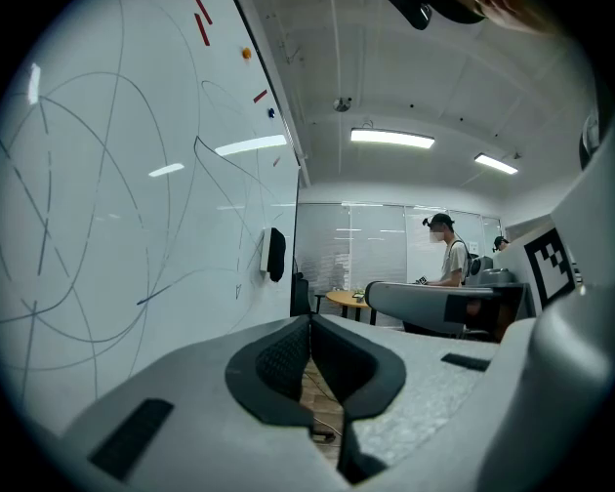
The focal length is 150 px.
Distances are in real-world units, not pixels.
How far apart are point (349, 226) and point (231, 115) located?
8.649 ft

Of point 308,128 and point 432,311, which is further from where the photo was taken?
point 308,128

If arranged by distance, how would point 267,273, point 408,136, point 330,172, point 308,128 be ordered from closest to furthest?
point 267,273 < point 408,136 < point 308,128 < point 330,172

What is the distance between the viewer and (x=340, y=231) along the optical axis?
2672mm

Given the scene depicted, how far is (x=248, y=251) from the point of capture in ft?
0.979

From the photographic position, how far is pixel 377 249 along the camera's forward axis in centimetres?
255.9

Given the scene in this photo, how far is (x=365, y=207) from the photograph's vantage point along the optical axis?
264.9cm

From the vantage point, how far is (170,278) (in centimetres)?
12.7

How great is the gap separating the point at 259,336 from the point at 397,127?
10.254 feet

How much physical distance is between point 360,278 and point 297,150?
2.340 meters

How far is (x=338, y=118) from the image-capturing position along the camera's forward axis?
1.983 metres

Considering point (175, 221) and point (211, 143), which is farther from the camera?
point (211, 143)

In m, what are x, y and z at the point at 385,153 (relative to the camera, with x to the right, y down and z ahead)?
(1.640, -1.944, 2.593)

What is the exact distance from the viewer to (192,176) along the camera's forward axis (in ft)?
0.484

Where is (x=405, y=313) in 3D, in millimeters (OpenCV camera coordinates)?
(68, 47, 86)

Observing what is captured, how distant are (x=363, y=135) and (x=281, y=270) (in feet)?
6.838

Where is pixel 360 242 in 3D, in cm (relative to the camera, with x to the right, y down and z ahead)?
(97.3, -6.1, 260.8)

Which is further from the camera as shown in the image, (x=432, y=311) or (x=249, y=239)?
(x=249, y=239)

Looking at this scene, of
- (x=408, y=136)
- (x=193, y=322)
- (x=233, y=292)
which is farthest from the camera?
(x=408, y=136)

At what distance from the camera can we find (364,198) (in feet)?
8.721

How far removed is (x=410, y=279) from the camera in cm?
243.9

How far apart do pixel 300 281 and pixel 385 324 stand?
1748 mm

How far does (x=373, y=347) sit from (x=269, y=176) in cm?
42.8
